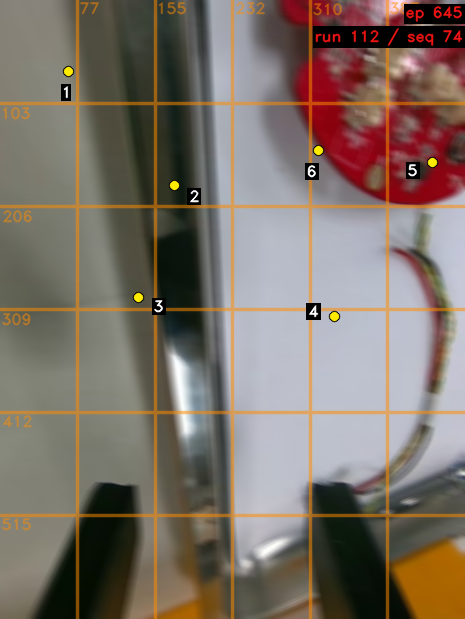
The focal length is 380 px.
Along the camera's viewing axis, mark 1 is 8 cm out.
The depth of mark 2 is 10 cm.
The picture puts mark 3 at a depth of 12 cm.
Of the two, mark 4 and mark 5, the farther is mark 4.
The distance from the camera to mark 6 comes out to 11 cm.
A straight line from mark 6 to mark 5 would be 3 cm long.
